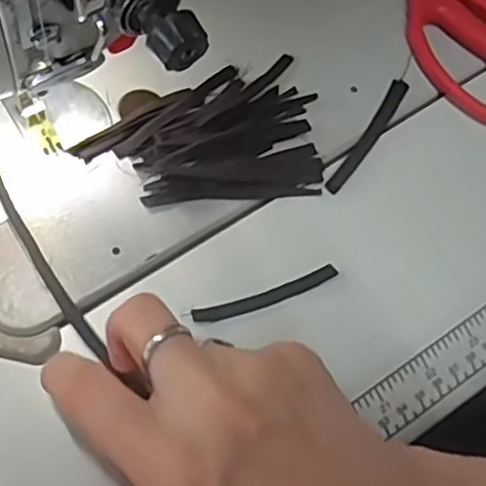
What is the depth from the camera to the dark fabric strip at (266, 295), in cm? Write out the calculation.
Opposite edges: (192, 320), (338, 271)
Real span across the view ≈ 6.7 cm
Span in pixels = sqrt((338 - 192)^2 + (320 - 271)^2) = 154 px
Focal length ≈ 670 px
Depth = focal length * real span / span in pixels = 670 * 6.7 / 154 = 29.1 cm
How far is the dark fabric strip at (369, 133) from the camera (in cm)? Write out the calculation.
Opposite edges: (405, 81), (331, 193)
Real span across the view ≈ 6.6 cm
Span in pixels = sqrt((405 - 331)^2 + (193 - 81)^2) = 134 px
Depth = focal length * real span / span in pixels = 670 * 6.6 / 134 = 33.0 cm
